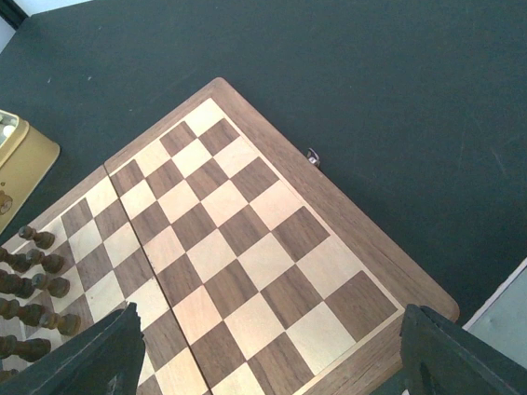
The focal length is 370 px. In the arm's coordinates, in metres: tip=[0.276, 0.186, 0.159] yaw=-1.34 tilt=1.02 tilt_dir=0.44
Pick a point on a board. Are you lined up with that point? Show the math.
Board: pixel (286, 291)
Spot straight below the gripper: (343, 373)
Error right in the picture ~ -0.032 m
Error up in the picture ~ 0.049 m
Picture right, in the arm's axes = (cos(yaw), sin(yaw)) = (cos(-1.34), sin(-1.34)) = (0.229, -0.973)
Picture up, in the arm's axes = (-sin(yaw), cos(yaw)) = (0.973, 0.229)
Move = error right * picture right + error up * picture up = -0.032 * (0.229, -0.973) + 0.049 * (0.973, 0.229) = (0.040, 0.042) m
Target = tip + move = (0.276, 0.186) + (0.040, 0.042) = (0.316, 0.228) m
Distance to move = sqrt(0.040**2 + 0.042**2) = 0.058 m
Lined up (within 0.02 m)? 0.058 >= 0.02, so no
